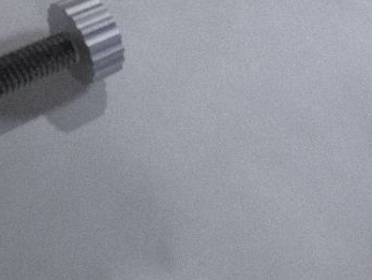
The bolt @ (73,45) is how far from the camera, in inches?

~7.0 inches

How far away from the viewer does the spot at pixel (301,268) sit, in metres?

~0.220 metres

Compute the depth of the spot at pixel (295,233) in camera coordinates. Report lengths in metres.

~0.224 metres

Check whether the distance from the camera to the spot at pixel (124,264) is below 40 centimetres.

yep

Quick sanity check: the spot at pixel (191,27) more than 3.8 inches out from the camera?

yep

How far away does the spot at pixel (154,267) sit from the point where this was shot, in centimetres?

~19.1 centimetres

